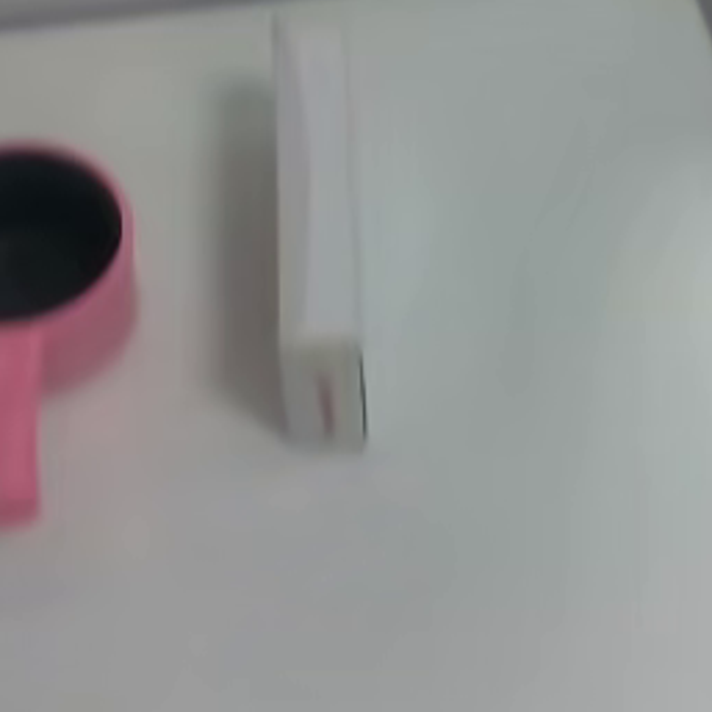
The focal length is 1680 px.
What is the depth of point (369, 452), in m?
0.624
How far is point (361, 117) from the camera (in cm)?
71.9
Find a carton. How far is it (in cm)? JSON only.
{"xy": [314, 236], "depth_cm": 58.5}
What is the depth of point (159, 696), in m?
0.566
